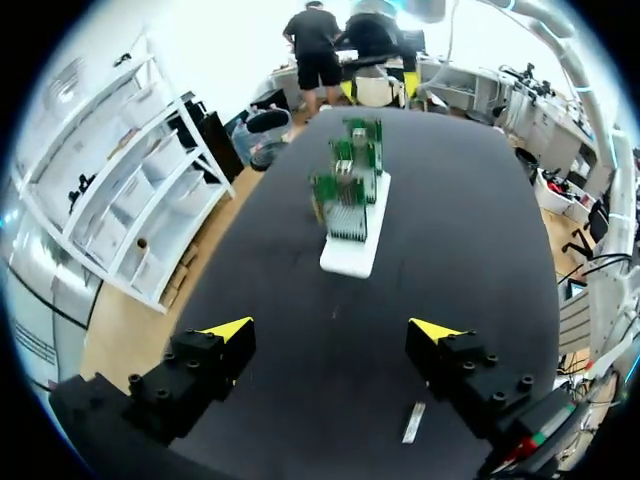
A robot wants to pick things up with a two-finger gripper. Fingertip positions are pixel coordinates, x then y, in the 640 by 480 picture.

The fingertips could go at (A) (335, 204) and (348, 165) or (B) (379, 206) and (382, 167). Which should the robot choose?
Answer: A

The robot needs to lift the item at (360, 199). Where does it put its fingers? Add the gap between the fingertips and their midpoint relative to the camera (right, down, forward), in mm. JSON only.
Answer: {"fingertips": [[307, 182], [372, 188]], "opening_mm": 76, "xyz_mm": [10, -66, 226]}

